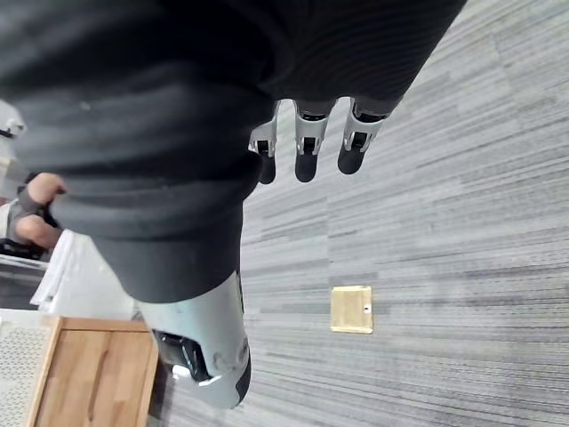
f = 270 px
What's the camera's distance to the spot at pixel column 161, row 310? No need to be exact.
7 centimeters.
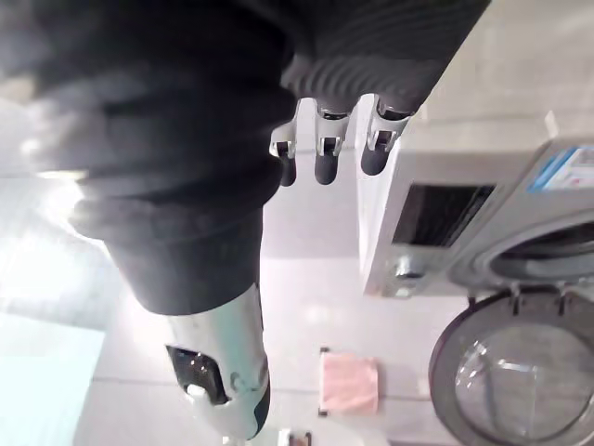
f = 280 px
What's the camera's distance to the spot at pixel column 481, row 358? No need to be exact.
63 centimeters.
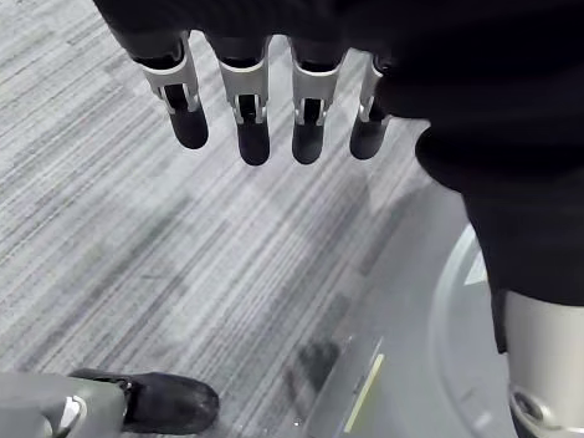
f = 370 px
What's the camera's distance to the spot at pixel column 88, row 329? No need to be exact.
50 centimeters.
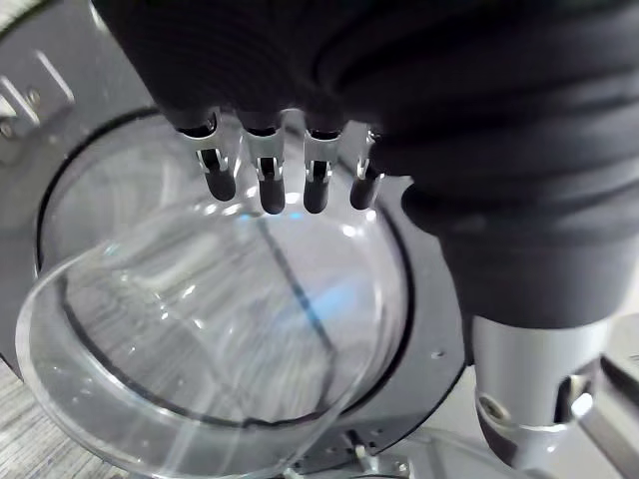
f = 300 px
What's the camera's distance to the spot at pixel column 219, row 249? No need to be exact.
27 centimeters.
